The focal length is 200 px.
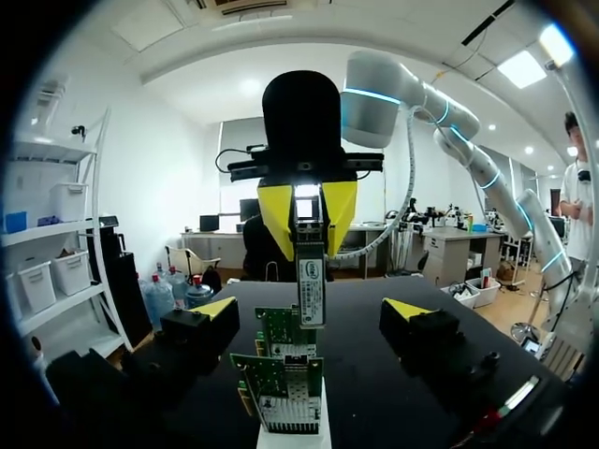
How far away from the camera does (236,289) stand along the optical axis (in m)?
0.577

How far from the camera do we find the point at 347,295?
53.8cm

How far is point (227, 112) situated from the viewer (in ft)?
8.308

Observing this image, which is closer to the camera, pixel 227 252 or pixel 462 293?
pixel 462 293

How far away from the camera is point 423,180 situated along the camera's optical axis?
2789 millimetres

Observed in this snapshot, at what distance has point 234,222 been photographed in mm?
3054

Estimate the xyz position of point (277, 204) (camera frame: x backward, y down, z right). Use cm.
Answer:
(-15.1, -1.9, -2.4)

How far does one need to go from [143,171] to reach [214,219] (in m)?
1.243

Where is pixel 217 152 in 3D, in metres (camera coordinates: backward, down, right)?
(-2.956, -1.324, -1.570)

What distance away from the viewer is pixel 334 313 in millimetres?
436

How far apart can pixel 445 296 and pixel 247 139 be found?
3289 mm

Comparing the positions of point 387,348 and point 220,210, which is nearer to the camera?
point 387,348

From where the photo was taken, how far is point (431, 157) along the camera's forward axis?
273.9cm

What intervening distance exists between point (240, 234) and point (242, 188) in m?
1.016

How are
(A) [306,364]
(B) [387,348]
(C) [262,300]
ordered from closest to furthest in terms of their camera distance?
(A) [306,364] < (B) [387,348] < (C) [262,300]

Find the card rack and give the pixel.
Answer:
(293, 431)

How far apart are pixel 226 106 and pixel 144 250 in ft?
7.405

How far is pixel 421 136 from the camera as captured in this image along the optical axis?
8.903ft
